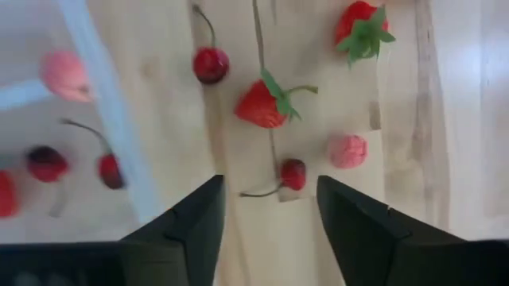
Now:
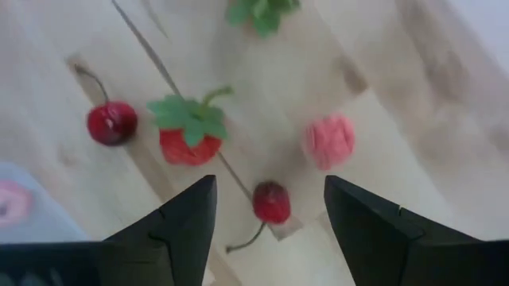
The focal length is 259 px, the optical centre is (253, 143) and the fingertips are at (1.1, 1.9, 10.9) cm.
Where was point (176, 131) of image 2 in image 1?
[273, 99]
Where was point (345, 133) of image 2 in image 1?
[364, 151]
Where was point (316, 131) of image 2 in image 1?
[349, 142]
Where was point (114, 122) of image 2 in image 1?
[220, 67]
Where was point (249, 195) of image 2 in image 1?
[275, 162]
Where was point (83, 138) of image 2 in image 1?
[173, 61]
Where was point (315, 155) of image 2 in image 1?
[341, 156]
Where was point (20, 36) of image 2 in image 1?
out of view
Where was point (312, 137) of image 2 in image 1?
[344, 144]
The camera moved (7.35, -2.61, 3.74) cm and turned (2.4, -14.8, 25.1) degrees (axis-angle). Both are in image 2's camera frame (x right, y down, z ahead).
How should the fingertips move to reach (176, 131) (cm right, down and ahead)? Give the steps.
Match in image 1: (273, 99)
Lens distortion: small
Without the rotation = (273, 99) rotated by (-2.4, 14.8, -25.1) degrees = (321, 89)
Disparity in x = 321 − 176 = 145 px
Pixels from centre = 321 − 253 = 68 px
Depth = (focal length × move right − pixels from centre × move ahead) ÷ disparity = (259 × 7.35 − 68 × 3.74) ÷ 145 = (1903.65 − 254.32) ÷ 145 = 1649.33 ÷ 145 = 11.4 cm
Right of the camera = (x − centre x) × depth ÷ focal length = (176 − 253) × 11.4 ÷ 259 = -3.4 cm
Down from the camera = (y − centre y) × depth ÷ focal length = (131 − 143) × 11.4 ÷ 259 = -0.5 cm
From the fingertips = (right, down, depth) − fingertips = (-3.4, -0.5, 11.4) − (1.1, 1.9, 10.9) = (-4.5, -2.4, 0.5) cm
Between the fingers? no
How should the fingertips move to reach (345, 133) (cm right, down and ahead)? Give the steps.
Match in image 1: (364, 151)
Lens distortion: small
Without the rotation = (364, 151) rotated by (-2.4, 14.8, -25.1) degrees = (446, 92)
Disparity in x = 446 − 345 = 101 px
Pixels from centre = 446 − 253 = 193 px
Depth = (focal length × move right − pixels from centre × move ahead) ÷ disparity = (259 × 7.35 − 193 × 3.74) ÷ 101 = (1903.65 − 721.82) ÷ 101 = 1181.83 ÷ 101 = 11.7 cm
Right of the camera = (x − centre x) × depth ÷ focal length = (345 − 253) × 11.7 ÷ 259 = 4.2 cm
Down from the camera = (y − centre y) × depth ÷ focal length = (133 − 143) × 11.7 ÷ 259 = -0.5 cm
From the fingertips = (right, down, depth) − fingertips = (4.2, -0.5, 11.7) − (1.1, 1.9, 10.9) = (3.1, -2.4, 0.8) cm
Between the fingers? no
